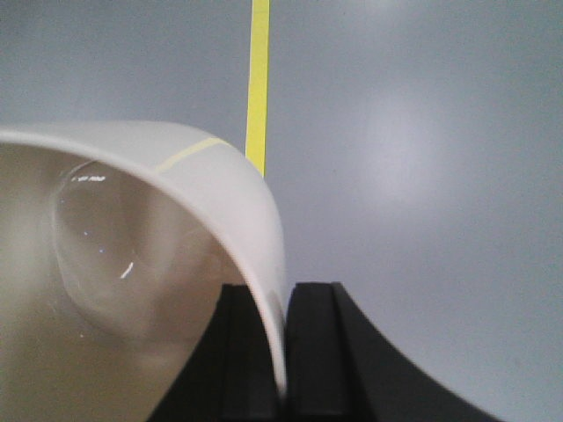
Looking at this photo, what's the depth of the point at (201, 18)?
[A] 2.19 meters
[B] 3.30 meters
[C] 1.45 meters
[C] 1.45 meters

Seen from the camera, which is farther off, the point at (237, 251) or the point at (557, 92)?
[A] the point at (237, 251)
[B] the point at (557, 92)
[B] the point at (557, 92)

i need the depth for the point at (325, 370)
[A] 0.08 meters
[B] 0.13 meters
[A] 0.08 meters

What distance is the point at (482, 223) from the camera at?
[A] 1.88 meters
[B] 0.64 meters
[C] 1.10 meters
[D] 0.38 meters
[C] 1.10 meters

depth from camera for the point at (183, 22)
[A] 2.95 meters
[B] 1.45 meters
[B] 1.45 meters

